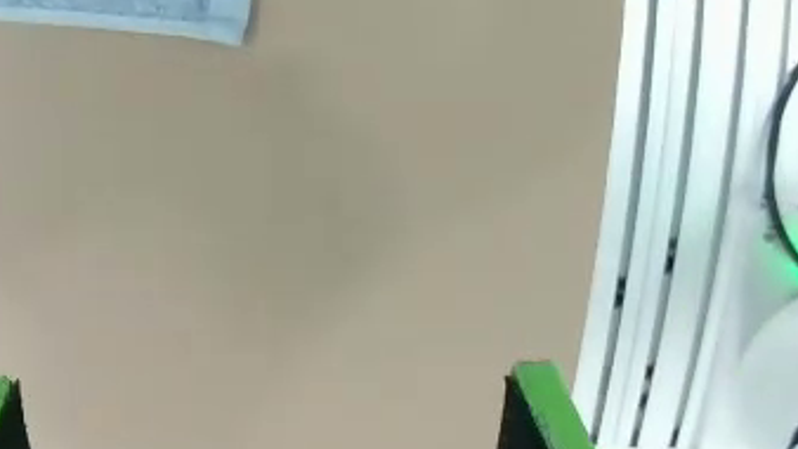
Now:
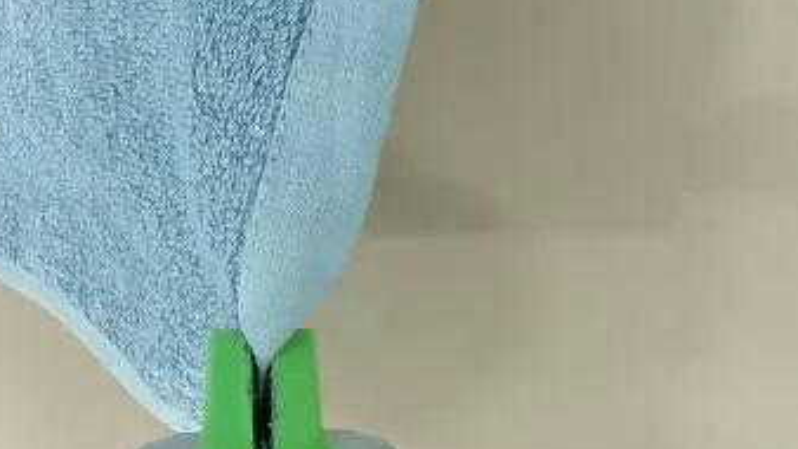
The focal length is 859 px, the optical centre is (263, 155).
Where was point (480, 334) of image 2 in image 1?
[226, 81]
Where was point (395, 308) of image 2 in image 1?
[166, 61]
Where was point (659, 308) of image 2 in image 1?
[359, 63]
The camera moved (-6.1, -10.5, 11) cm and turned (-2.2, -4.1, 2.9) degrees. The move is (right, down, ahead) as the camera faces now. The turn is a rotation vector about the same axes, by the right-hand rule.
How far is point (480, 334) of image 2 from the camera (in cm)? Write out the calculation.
In image 1: (226, 81)
Lens distortion: too large to triangulate
Estimated depth ≈ 26.8 cm
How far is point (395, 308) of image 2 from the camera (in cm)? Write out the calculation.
In image 1: (166, 61)
Lens distortion: small
Corrected for the turn = (166, 61) rotated by (2.2, 4.1, -2.9) degrees = (222, 32)
Parallax in y = 32 - 308 = -276 px
Pixels from centre = 32 - 155 = -123 px
Depth = (focal length × move down - pixels from centre × move ahead) / parallax = (859 × (-10.5) - (-123) × 11) / (-276) = (-9019.5 - (-1353)) / (-276) = -7666.5 / (-276) = 27.8 cm
